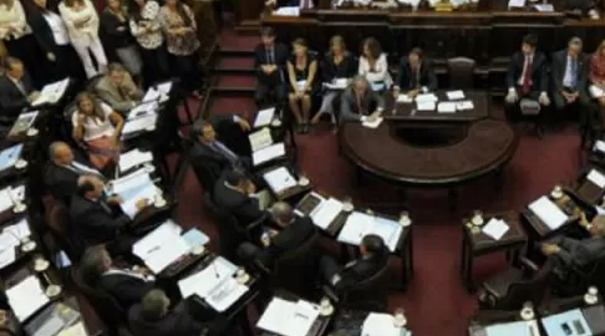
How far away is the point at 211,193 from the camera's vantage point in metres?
7.69

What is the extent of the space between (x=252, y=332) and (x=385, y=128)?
328 centimetres

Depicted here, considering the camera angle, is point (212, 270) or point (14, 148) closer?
point (212, 270)

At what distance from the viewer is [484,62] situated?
10.6m

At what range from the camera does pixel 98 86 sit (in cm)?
992

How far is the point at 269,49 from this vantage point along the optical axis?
10.3 m

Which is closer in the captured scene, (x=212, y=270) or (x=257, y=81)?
(x=212, y=270)

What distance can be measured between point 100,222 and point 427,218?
376 cm

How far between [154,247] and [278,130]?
253cm

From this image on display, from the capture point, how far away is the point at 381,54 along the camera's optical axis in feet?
32.9

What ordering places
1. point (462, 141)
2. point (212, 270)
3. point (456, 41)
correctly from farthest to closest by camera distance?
1. point (456, 41)
2. point (462, 141)
3. point (212, 270)

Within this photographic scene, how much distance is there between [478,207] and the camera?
8.74m

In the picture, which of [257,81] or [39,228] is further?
[257,81]

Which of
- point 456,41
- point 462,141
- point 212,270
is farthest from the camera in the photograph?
point 456,41

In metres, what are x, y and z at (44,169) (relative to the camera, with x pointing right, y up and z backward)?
(-2.94, -0.07, -8.86)

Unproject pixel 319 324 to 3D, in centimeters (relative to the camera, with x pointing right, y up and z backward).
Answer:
(16, -140, -625)

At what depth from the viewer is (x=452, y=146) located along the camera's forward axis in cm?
861

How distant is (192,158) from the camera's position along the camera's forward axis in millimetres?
8142

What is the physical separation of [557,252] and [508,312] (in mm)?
900

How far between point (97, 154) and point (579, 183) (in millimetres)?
5732

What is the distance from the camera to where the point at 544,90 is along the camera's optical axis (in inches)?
383

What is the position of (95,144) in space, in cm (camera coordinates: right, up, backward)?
(-244, 23, -915)

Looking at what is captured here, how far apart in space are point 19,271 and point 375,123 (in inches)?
175
